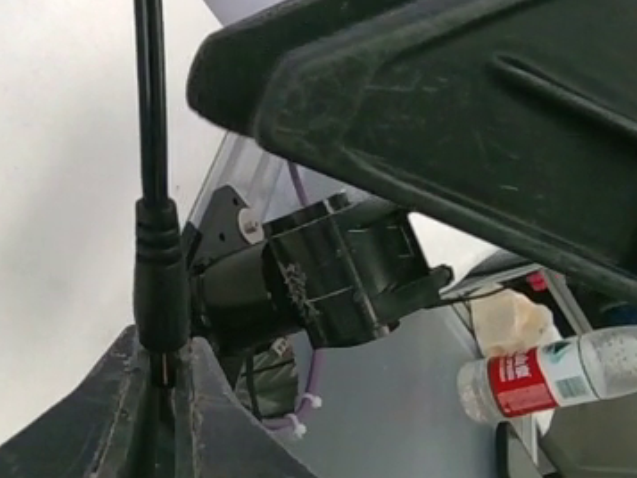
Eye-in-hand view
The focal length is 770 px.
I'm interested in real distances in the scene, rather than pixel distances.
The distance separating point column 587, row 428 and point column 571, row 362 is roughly 160 centimeters.
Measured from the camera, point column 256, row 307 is 46 centimeters away.
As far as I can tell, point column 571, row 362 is 77 centimeters from the camera.
